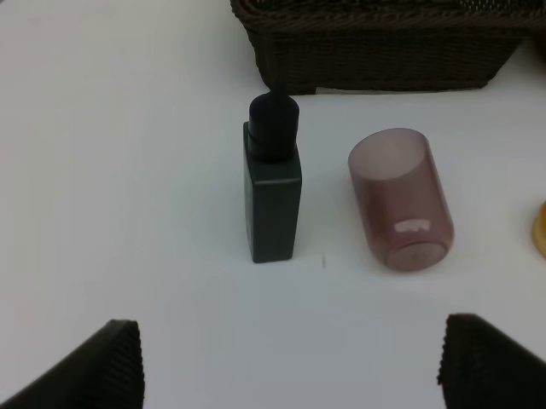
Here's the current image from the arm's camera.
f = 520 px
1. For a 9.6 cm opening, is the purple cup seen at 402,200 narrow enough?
yes
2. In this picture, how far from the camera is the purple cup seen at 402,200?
38.7 cm
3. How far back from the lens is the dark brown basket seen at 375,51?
48.2 cm
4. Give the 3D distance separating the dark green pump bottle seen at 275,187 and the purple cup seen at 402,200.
11.4 cm
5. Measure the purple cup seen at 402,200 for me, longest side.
11.3 cm
